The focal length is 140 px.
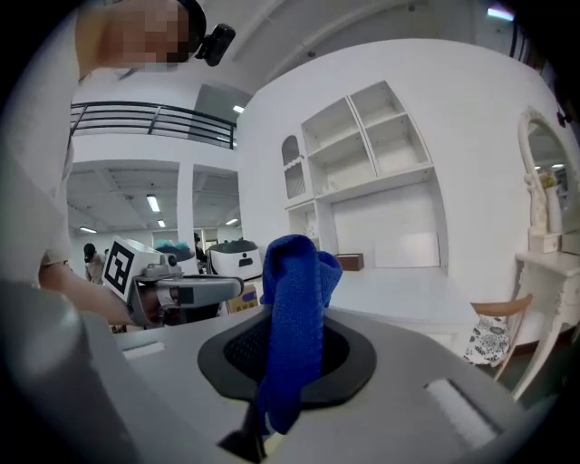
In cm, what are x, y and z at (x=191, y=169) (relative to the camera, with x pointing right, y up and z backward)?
(-152.9, 103.2, -173.4)

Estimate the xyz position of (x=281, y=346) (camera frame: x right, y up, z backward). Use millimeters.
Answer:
(-5, -65, -67)

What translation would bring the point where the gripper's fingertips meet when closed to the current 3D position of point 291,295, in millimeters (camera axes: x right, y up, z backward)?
(8, 15, 24)

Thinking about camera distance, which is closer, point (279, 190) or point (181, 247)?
point (181, 247)

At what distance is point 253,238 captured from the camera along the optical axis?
1.98 m

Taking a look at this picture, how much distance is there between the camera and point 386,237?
2.635 ft

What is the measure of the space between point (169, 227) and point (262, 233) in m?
4.09

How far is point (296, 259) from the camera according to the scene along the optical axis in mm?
97

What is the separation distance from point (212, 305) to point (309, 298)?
6.57 inches

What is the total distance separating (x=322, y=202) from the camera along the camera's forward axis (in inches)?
38.26

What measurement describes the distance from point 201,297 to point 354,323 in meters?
0.16

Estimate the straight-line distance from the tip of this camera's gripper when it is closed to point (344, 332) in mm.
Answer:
58

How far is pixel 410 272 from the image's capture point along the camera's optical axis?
61.4 cm

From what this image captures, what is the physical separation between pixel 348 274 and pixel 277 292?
2.791ft

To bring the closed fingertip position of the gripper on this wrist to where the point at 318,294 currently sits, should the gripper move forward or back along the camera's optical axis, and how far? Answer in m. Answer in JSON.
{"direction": "back", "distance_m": 0.024}

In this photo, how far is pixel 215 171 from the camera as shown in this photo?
2.12 meters

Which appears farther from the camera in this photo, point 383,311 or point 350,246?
point 350,246

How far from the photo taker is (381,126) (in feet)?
1.91

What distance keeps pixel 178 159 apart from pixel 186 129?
3.076 ft

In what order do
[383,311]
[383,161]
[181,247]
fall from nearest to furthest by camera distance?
[383,311], [383,161], [181,247]

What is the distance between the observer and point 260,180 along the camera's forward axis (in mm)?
1773

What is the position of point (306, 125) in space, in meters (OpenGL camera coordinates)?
(0.136, 0.907, -0.948)

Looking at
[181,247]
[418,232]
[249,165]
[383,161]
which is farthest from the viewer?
[249,165]

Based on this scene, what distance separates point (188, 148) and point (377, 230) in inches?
108.19

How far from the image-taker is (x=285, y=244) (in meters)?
0.10

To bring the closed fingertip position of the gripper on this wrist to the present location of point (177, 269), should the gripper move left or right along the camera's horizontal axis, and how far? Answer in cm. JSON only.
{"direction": "left", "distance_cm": 16.5}

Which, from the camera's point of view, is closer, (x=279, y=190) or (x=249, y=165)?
(x=279, y=190)
